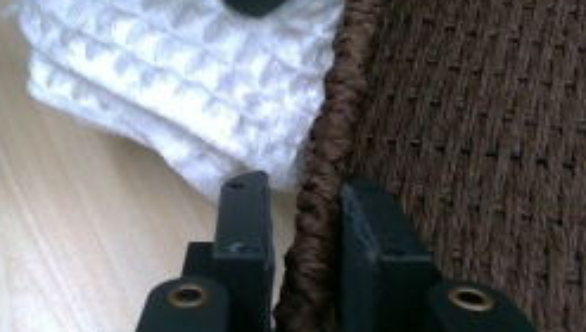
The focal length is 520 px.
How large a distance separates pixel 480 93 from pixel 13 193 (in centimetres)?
20.9

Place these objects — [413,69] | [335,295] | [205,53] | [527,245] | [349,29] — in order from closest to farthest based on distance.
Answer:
[335,295], [349,29], [205,53], [527,245], [413,69]

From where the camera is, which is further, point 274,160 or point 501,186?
point 501,186

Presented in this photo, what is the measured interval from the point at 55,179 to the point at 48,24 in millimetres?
86

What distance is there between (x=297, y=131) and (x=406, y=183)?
0.067 meters

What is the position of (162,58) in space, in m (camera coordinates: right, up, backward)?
(-0.040, 0.033, -0.157)

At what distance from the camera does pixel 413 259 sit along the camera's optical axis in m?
0.074

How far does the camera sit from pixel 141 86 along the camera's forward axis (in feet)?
0.523

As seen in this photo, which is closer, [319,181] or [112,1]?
[319,181]

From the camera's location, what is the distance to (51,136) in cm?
23.9

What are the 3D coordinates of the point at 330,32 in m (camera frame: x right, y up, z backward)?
(0.011, 0.038, -0.150)

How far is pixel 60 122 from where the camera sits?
0.800 feet

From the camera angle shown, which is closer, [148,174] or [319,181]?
[319,181]

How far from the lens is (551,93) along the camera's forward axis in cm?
22.5

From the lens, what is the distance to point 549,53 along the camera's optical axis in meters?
0.234

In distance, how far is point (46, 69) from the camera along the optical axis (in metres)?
0.171

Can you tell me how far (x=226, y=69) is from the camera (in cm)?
15.5

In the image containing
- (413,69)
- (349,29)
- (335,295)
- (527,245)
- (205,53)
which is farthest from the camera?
(413,69)

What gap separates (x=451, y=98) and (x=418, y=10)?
49 millimetres

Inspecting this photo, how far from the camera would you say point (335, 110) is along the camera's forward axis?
115 mm

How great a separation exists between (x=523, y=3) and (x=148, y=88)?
18.1 centimetres

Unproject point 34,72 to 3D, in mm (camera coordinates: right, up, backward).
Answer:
(-90, 33, -172)

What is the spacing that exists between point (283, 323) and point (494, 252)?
0.430 ft
